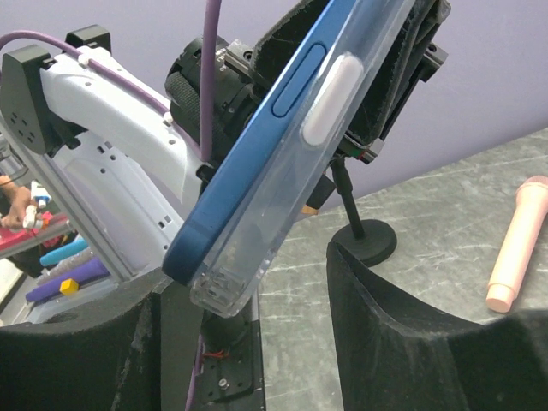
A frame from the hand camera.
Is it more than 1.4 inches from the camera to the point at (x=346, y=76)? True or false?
True

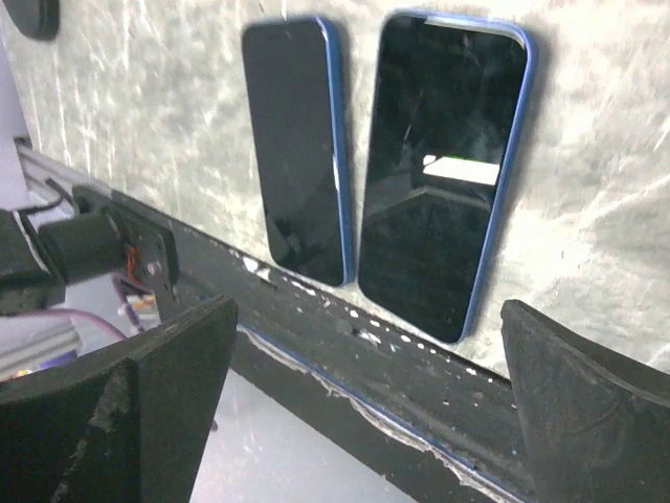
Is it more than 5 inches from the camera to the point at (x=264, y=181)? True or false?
True

